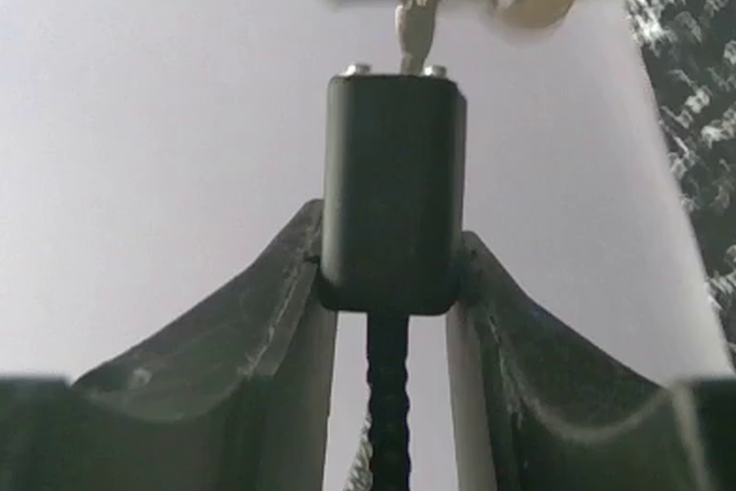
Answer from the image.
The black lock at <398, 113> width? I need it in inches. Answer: 0.7
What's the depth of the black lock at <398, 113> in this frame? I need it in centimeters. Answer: 10.3
